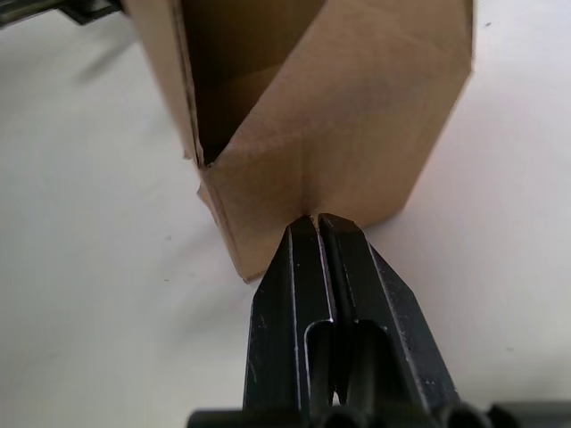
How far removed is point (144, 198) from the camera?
0.440 feet

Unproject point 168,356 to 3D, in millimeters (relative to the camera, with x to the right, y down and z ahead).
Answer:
(-35, 43, 104)

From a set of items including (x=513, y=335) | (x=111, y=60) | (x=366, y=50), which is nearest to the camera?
(x=366, y=50)

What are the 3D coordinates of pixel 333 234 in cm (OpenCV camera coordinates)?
(1.2, 0.5, 8.4)

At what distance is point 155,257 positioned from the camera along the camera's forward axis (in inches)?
4.79

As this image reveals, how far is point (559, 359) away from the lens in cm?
9.2

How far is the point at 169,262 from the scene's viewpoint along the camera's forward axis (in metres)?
0.120

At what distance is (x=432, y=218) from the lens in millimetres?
117

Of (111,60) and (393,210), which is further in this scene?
(111,60)

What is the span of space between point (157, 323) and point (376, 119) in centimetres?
8.8

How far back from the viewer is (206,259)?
0.121 meters

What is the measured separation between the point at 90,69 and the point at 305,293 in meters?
0.188

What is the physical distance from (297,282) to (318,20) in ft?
0.163

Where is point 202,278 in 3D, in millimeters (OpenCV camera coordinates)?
(-28, 22, 117)

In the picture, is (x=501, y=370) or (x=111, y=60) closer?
(x=501, y=370)

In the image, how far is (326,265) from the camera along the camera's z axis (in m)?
0.073

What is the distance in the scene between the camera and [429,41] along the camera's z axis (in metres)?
0.072

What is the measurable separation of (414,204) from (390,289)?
62 millimetres

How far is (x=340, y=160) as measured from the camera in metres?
0.084

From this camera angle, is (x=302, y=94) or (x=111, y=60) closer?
(x=302, y=94)

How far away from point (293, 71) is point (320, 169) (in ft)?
0.079

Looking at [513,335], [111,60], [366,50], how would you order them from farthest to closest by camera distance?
[111,60] > [513,335] > [366,50]

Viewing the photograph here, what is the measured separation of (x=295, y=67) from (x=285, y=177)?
0.024 meters
